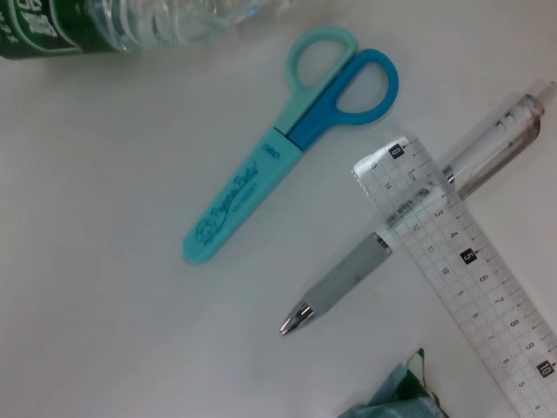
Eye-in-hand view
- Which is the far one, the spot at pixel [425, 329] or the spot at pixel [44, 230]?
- the spot at pixel [44, 230]
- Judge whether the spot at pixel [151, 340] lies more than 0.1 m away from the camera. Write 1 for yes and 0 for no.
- 1
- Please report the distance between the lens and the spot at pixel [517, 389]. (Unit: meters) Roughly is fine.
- approx. 0.20 m
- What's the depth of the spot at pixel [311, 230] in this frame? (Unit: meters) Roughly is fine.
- approx. 0.22 m
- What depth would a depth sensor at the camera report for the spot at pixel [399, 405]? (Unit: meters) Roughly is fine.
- approx. 0.20 m
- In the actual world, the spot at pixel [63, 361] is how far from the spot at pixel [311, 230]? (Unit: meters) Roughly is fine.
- approx. 0.12 m
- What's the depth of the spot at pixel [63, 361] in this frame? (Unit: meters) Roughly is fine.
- approx. 0.23 m
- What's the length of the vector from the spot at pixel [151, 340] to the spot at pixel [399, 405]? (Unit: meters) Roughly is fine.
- approx. 0.10 m
